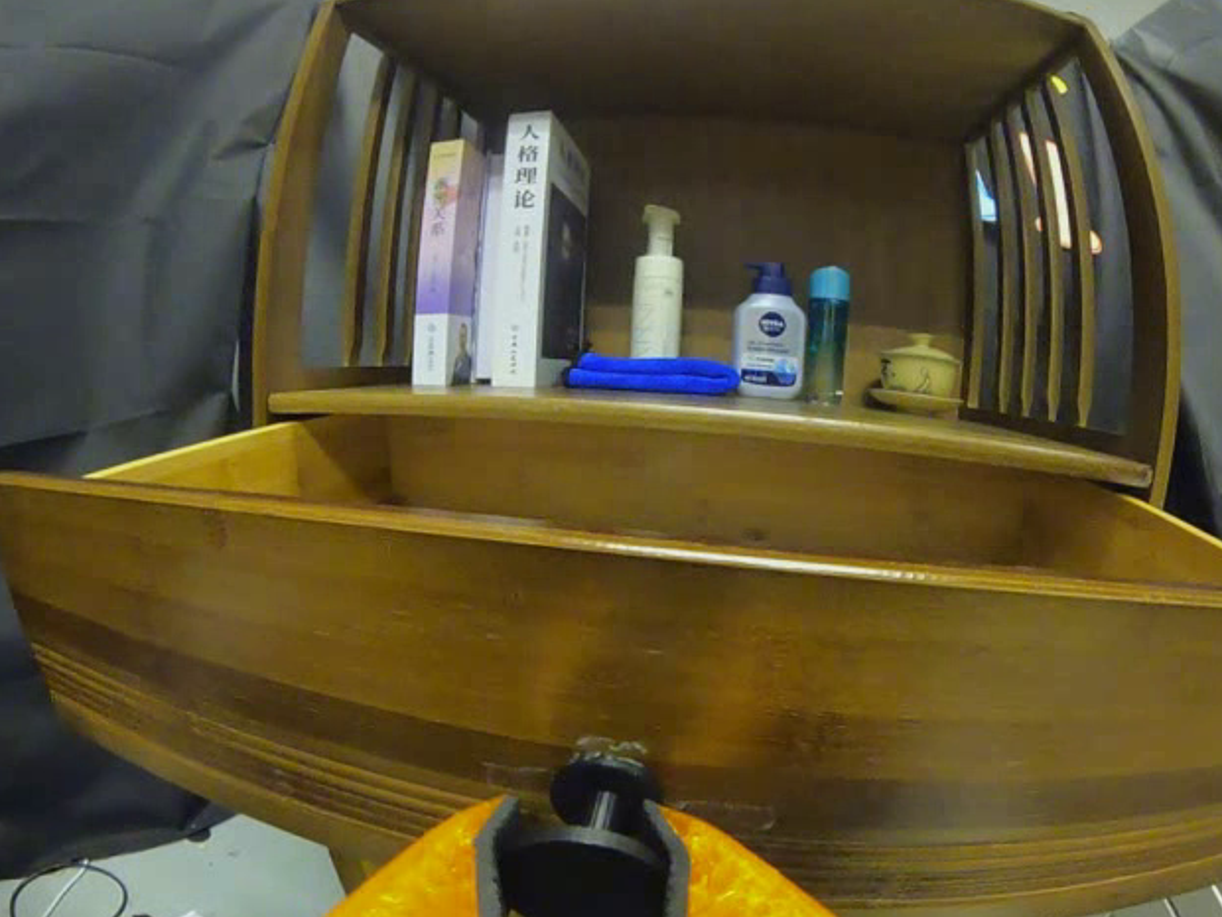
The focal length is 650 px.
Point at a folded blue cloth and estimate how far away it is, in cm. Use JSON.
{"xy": [653, 375], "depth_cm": 47.6}
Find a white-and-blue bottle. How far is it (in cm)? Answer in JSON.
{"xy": [769, 334], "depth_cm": 49.5}
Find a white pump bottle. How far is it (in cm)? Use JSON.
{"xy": [659, 284], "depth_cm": 50.4}
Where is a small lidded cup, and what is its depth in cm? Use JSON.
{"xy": [917, 373], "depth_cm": 48.9}
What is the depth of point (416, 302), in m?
0.45
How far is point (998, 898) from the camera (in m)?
0.14
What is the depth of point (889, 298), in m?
0.55
